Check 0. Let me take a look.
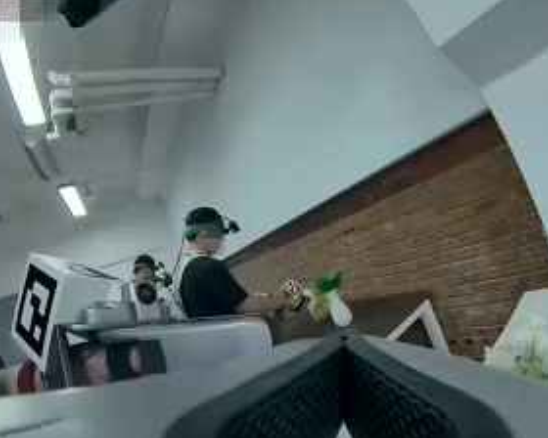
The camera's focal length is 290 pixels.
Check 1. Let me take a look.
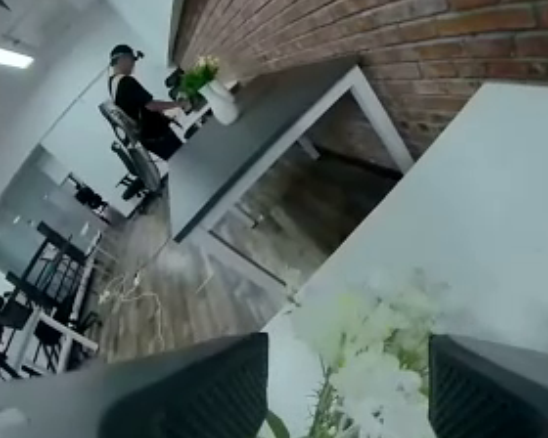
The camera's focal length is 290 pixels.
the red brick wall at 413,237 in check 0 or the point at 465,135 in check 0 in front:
The point at 465,135 in check 0
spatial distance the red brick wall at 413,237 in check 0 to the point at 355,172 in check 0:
45.2 cm
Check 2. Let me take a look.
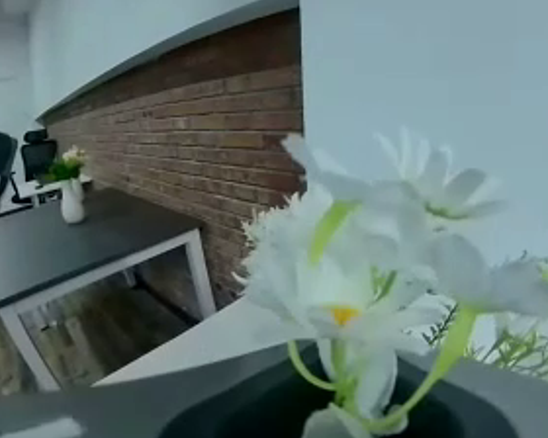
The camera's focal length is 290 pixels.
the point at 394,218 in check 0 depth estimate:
146.2 cm
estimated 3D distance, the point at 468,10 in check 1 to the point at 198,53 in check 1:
285.1 cm
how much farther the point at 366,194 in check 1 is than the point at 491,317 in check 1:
143.2 cm
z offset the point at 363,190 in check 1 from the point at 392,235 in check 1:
135.9 cm
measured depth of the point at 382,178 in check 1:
161.9 cm
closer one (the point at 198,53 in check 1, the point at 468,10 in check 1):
The point at 468,10 in check 1
